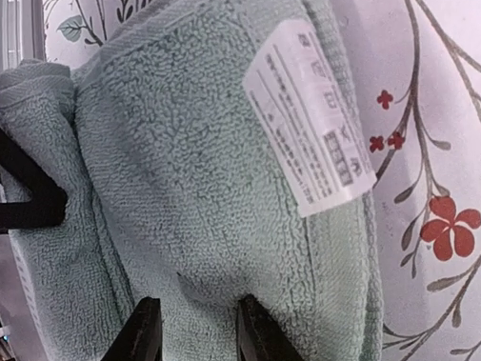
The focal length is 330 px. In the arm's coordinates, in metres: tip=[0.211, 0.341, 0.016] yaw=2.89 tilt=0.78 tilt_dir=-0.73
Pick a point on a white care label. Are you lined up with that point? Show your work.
White care label: at (292, 90)
Where the gripper would land if lowered straight down: (208, 303)
Error right in the picture ≈ 0.028 m
Error up in the picture ≈ 0.066 m
Picture right, in the arm's axes = (cos(yaw), sin(yaw)) = (cos(2.89), sin(2.89)) = (-0.969, 0.249)
Picture up, in the arm's axes = (-sin(yaw), cos(yaw)) = (-0.249, -0.969)
Move = error right × picture right + error up × picture up = 0.028 × (-0.969, 0.249) + 0.066 × (-0.249, -0.969) = (-0.044, -0.057) m
Goal = tip + move = (0.211, 0.341) + (-0.044, -0.057) = (0.167, 0.284) m
Length of the move = √((-0.044)² + (-0.057)²) = 0.072 m
Lined up (within 0.02 m)? 0.072 ≥ 0.02, so no
